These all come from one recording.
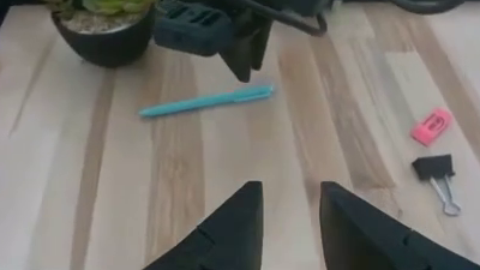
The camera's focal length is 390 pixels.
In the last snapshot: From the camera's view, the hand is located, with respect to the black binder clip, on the left.
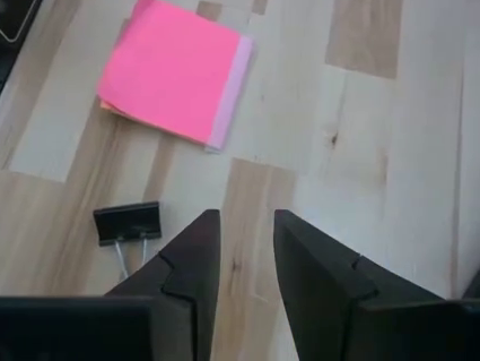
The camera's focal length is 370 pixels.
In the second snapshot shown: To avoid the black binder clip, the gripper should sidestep right.
